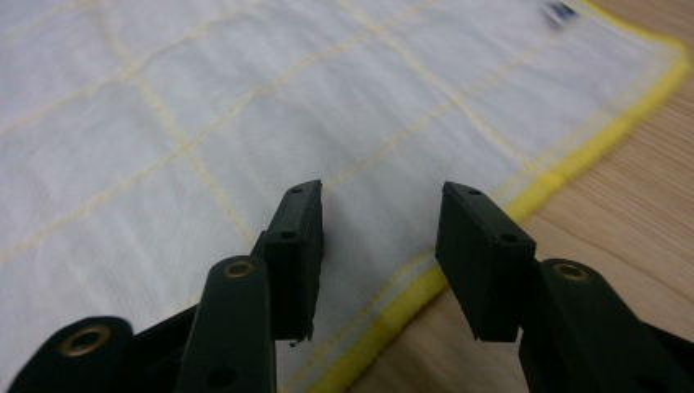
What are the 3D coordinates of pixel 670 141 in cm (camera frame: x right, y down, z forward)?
(12.0, -2.0, 13.1)

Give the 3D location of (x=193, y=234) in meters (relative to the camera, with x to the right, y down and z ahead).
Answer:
(-0.049, 0.012, 0.114)

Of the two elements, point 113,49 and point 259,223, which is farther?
point 113,49

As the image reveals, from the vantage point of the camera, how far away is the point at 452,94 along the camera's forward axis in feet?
0.45

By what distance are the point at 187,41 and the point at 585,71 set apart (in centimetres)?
16.6

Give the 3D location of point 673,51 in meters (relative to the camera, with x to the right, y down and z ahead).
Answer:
(0.140, -0.062, 0.151)

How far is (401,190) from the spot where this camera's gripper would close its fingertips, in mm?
15

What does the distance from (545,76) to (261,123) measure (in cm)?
11.5

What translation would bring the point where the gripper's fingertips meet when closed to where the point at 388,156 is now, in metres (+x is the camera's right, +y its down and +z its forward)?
(0.006, -0.021, 0.013)

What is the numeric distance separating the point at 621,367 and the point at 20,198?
158mm

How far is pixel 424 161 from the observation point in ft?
0.41

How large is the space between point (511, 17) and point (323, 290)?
145 mm

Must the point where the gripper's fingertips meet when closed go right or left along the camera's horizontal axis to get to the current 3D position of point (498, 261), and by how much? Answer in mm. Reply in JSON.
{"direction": "right", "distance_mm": 20}

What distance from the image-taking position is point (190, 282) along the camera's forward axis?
0.09 meters

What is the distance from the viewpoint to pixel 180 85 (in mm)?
138

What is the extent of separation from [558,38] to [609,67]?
2.4 centimetres

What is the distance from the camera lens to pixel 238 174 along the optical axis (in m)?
0.12

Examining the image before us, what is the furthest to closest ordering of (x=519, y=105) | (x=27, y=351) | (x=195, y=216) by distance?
(x=519, y=105) > (x=195, y=216) > (x=27, y=351)

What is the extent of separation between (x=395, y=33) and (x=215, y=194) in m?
0.10

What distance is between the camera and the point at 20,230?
0.327 ft

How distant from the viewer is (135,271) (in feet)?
0.31

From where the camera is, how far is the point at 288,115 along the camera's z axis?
0.435 ft

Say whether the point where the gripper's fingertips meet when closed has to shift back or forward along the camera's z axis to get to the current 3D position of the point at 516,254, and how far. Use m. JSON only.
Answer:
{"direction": "back", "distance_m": 0.046}

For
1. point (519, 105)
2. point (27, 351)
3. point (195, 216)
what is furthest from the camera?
point (519, 105)

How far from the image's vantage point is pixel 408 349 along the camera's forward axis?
9.9 cm

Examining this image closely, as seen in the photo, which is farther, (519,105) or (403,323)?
(519,105)

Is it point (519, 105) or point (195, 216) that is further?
point (519, 105)
